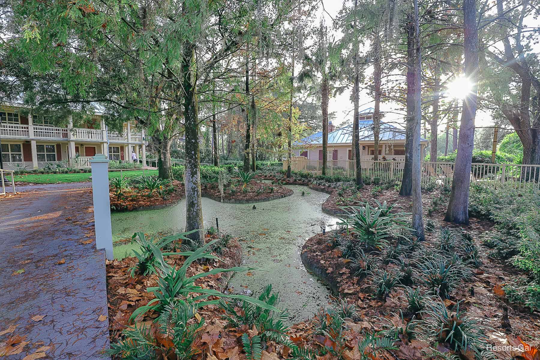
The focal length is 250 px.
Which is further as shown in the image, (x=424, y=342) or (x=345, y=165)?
(x=345, y=165)

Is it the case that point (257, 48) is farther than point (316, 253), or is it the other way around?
point (316, 253)

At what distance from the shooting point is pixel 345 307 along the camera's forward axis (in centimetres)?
263

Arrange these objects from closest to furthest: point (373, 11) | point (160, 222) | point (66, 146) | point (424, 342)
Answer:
point (424, 342), point (373, 11), point (160, 222), point (66, 146)

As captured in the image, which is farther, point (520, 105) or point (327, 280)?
point (520, 105)

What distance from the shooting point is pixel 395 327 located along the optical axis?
7.06 ft

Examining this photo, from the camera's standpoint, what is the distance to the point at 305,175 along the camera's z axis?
50.2 feet

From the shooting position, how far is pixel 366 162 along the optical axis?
1378 centimetres

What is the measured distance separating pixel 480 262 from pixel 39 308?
5.08 m

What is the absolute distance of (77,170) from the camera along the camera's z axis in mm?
16984

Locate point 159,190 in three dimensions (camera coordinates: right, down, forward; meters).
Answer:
(-4.06, 0.39, 8.98)

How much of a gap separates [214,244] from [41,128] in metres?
21.9

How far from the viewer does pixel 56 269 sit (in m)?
2.75

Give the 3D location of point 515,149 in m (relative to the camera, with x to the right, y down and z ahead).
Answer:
(15.88, -1.97, 15.88)

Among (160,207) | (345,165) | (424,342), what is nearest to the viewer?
(424,342)

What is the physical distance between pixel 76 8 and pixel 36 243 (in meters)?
3.16

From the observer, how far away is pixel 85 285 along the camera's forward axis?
2438mm

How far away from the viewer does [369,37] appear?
506 centimetres

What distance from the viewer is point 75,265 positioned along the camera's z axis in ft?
9.30

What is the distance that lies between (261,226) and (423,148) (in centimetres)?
1661

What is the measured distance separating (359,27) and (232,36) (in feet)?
7.98

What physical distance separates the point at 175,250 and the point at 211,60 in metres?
3.34

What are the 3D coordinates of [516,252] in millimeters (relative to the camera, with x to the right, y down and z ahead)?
(3600, 1057, 3580)
